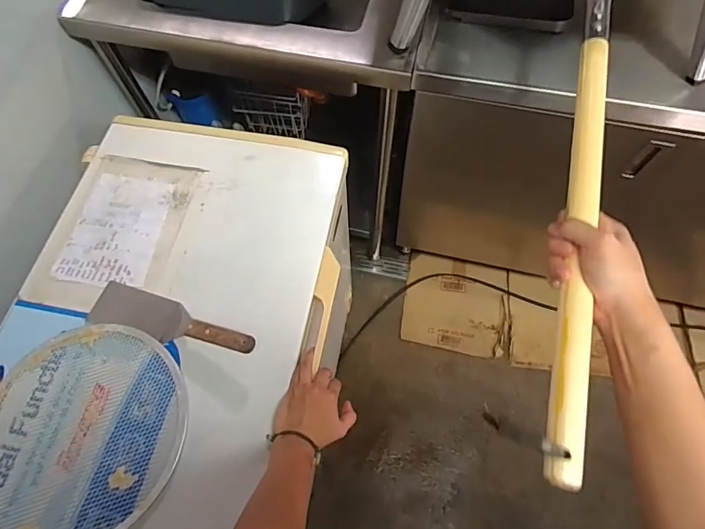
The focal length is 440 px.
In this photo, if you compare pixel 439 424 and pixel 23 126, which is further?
pixel 439 424

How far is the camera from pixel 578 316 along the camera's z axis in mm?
384

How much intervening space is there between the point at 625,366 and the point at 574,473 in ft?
0.34

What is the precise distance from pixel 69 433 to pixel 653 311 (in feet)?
2.39

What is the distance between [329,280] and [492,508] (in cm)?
98.4

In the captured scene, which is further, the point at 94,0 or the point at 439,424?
the point at 439,424

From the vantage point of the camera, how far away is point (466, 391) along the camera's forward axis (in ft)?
4.56

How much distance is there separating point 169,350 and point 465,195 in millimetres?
1122

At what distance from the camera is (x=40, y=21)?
2.632 feet

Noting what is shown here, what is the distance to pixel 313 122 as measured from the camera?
59.79 inches

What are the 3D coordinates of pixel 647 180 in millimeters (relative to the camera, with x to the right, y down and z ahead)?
(906, -261, 1358)

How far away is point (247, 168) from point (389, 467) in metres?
0.99

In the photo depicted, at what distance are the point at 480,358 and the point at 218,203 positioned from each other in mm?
997

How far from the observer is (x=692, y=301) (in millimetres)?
1410

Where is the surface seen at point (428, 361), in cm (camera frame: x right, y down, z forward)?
(24.5, 31.2, 142.6)

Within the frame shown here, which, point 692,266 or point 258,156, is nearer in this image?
point 258,156

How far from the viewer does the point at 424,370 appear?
141.5 centimetres

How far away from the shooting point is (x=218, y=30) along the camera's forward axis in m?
0.81

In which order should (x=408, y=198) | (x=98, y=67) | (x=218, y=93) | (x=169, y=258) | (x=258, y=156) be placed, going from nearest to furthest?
(x=169, y=258)
(x=258, y=156)
(x=98, y=67)
(x=218, y=93)
(x=408, y=198)

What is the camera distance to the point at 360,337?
1458mm

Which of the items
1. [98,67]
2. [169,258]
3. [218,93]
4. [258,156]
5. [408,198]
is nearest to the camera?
[169,258]

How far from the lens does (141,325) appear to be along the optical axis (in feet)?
2.21

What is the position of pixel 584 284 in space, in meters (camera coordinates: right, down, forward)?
(0.204, 0.017, 0.389)
